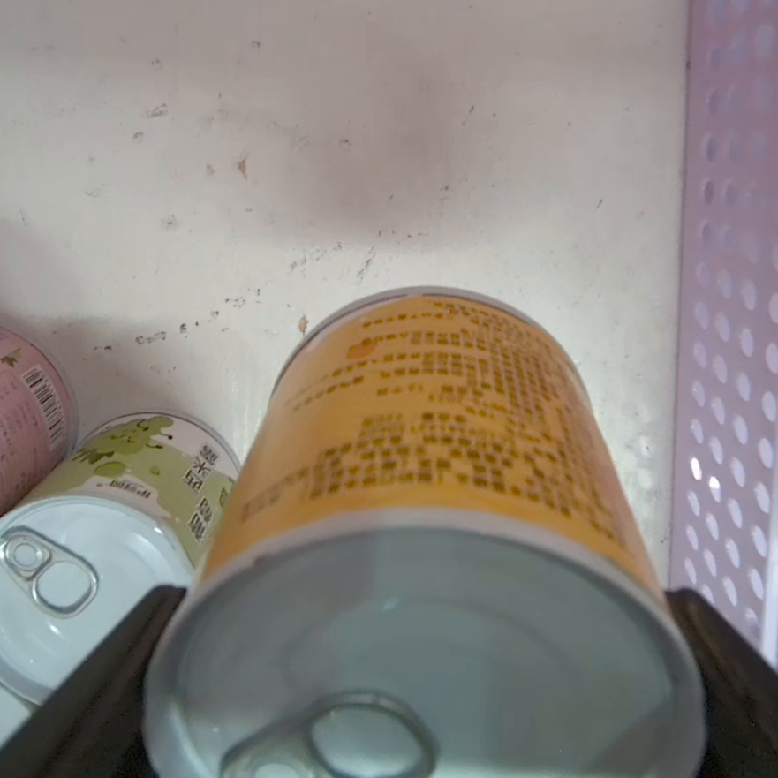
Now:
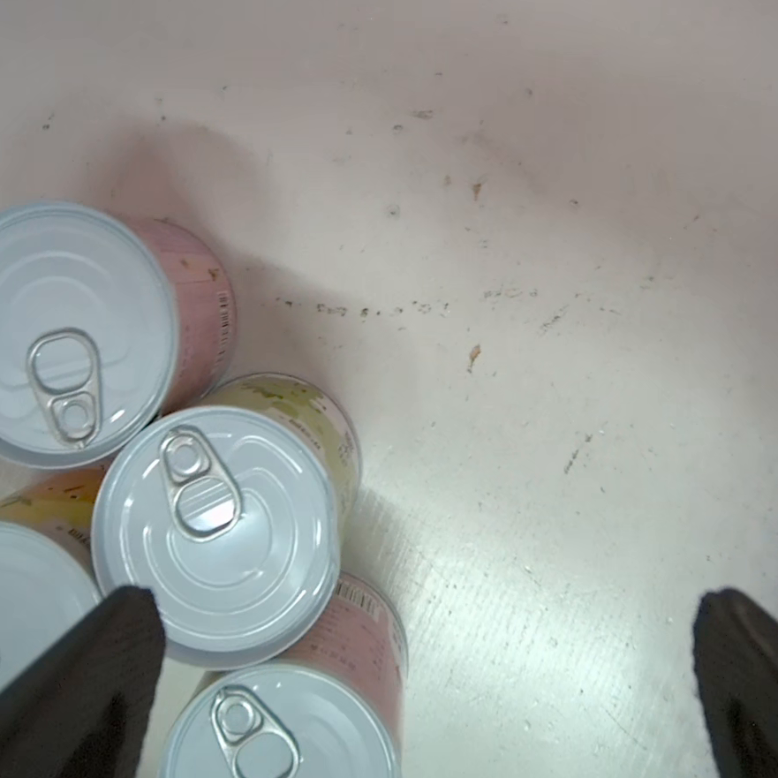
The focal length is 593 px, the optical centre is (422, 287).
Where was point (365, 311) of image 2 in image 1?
[183, 326]
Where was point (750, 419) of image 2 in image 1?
[583, 284]
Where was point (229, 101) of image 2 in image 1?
out of view
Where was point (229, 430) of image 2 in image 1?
[54, 516]
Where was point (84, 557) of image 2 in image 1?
out of view
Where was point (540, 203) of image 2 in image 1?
[311, 156]
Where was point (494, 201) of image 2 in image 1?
[266, 172]
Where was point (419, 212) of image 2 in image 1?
[196, 212]
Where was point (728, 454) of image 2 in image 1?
[572, 323]
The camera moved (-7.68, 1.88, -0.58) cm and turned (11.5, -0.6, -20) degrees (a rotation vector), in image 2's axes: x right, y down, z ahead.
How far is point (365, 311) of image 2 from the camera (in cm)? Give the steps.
Same point in image 1: (183, 326)
Lens distortion: small
With the camera's turn undone = (183, 326) rotated by (-11.5, 0.6, 20) degrees = (166, 360)
Parallax in x = 166 − 365 = -199 px
Pixels from centre = 166 − 422 = -256 px
Depth = (focal length × move right − pixels from centre × move ahead) / parallax = (593 × (-7.68) − (-256) × (-0.58)) / (-199) = (-4554.24 − 148.48) / (-199) = -4702.72 / (-199) = 23.6 cm
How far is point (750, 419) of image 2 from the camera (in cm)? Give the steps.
Same point in image 1: (583, 284)
Lens distortion: small, but non-square pixels can throw off triangulation
Estimated depth ≈ 24.1 cm
